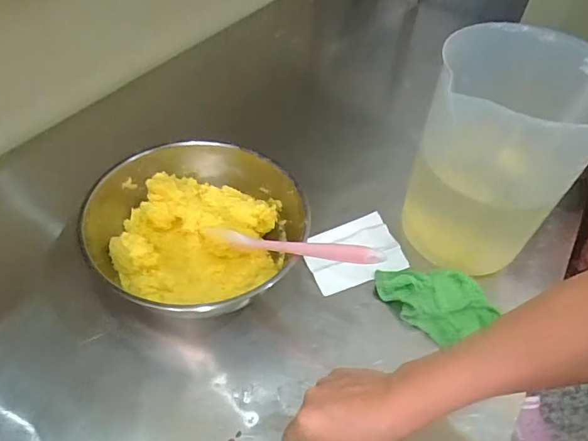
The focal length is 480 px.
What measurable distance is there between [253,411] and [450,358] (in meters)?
0.240

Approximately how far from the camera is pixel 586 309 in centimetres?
33.3

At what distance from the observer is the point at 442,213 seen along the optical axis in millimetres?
633

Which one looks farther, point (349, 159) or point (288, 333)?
point (349, 159)

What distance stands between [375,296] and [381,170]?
1.059 m

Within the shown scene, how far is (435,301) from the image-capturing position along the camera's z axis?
0.595 m

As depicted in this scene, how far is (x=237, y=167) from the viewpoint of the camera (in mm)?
680

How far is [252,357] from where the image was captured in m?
0.550

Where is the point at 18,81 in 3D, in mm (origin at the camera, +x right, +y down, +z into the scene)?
(-455, -230, 780)

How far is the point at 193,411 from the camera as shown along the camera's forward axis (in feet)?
1.663

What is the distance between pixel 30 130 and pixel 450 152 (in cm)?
73.5

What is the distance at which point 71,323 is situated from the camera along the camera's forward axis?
59.6cm

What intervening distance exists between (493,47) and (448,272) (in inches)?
11.01

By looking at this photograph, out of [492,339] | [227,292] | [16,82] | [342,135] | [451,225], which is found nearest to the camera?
[492,339]

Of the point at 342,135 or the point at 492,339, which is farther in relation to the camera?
the point at 342,135

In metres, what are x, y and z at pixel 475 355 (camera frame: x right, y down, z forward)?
(0.133, 0.100, 0.356)

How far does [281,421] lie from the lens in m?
0.505

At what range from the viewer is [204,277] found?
573mm

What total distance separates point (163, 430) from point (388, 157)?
1275 millimetres

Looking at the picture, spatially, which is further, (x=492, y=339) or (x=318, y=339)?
(x=318, y=339)

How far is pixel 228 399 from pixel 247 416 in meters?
0.028

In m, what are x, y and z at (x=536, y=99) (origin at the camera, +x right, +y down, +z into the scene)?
(0.293, -0.147, 0.589)

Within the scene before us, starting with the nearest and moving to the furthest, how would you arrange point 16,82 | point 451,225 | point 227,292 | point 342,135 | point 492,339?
point 492,339, point 227,292, point 451,225, point 16,82, point 342,135
